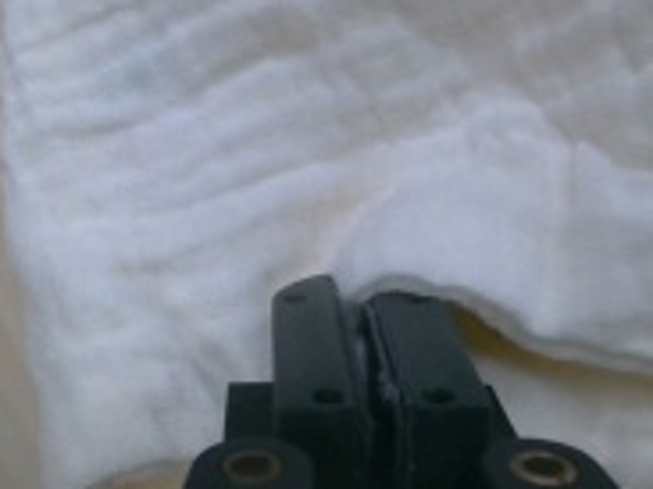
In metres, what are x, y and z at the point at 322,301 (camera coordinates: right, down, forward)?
(-0.001, 0.007, 0.093)

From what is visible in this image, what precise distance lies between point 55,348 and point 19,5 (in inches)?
3.38

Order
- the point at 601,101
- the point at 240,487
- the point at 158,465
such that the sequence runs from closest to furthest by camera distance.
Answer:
the point at 240,487, the point at 158,465, the point at 601,101

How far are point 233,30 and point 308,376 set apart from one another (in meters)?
0.073

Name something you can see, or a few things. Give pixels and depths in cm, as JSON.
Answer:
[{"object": "cloth", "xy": [522, 98], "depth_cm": 12.4}]

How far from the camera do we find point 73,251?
114mm

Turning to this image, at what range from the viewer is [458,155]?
0.119m

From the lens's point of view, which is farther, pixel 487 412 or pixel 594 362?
pixel 594 362

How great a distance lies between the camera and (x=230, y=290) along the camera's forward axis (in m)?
0.107

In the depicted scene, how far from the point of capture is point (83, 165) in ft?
0.414

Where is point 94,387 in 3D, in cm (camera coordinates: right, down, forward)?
(-3.0, 1.8, 9.6)

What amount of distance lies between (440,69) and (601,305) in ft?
0.162

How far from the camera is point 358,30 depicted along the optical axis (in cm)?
12.9

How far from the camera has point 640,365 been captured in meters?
0.095

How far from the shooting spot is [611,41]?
119 millimetres

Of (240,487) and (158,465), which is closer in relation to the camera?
(240,487)

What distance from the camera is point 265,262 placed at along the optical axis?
109 millimetres

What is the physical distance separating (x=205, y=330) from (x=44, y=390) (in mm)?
24
